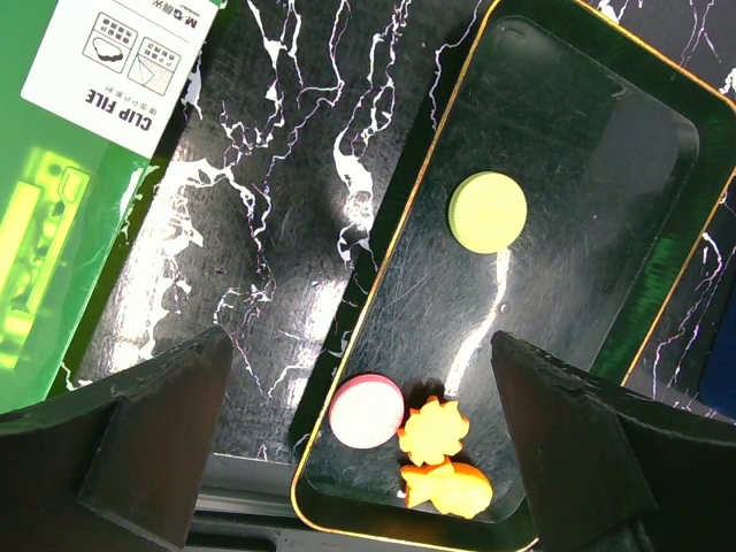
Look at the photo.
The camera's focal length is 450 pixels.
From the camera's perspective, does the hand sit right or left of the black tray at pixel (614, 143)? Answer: left
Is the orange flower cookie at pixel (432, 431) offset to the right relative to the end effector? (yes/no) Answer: yes
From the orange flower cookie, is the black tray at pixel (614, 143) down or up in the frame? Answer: up
